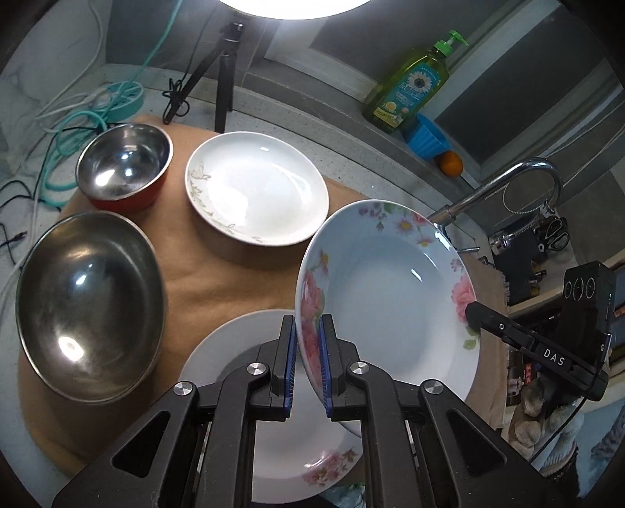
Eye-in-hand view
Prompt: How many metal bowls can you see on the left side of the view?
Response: There are two metal bowls on the left.

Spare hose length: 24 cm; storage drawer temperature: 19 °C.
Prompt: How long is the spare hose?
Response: The spare hose is 24 cm long.

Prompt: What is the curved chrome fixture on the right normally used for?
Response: It is a faucet, normally used for running water for washing or rinsing.

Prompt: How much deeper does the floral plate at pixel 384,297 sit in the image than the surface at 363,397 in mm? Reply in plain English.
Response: 107mm more distance.

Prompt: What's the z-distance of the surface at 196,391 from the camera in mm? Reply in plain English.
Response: About 64mm from the camera.

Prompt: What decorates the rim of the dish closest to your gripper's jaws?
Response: Its rim is decorated with pink flowers and green leaves.

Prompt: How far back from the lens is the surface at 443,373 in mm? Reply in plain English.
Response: 162mm.

